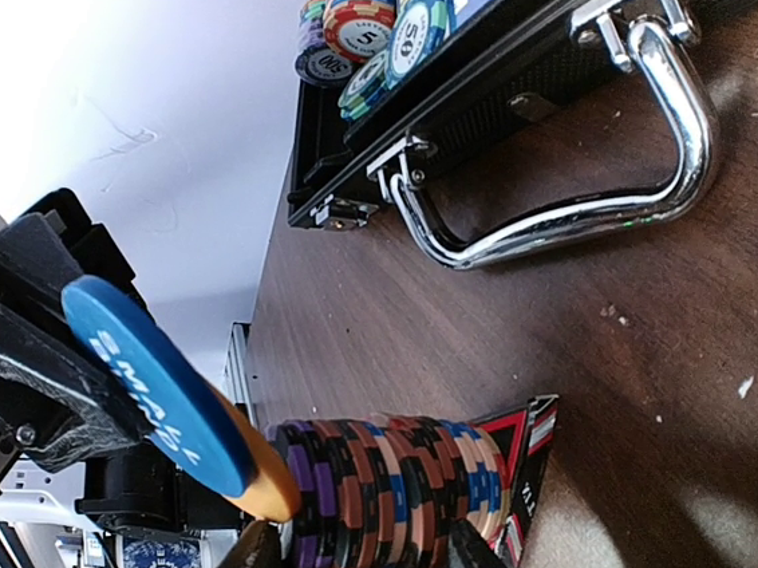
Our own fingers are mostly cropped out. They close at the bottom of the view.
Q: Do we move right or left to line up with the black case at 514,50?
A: right
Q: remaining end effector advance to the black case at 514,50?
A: about 4.0 cm
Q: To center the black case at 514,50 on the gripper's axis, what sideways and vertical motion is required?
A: right by 3.5 cm and up by 10.3 cm
